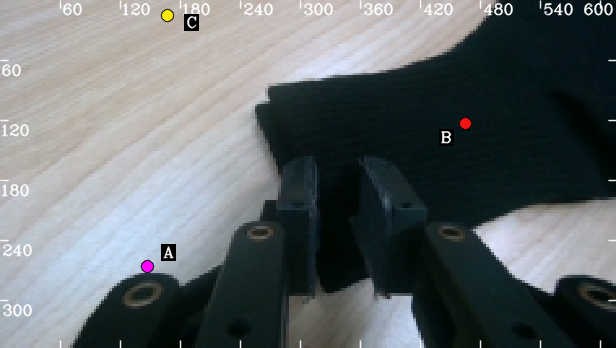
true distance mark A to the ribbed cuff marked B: 12.8cm
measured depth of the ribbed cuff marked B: 12.2cm
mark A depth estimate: 10.7cm
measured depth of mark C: 14.9cm
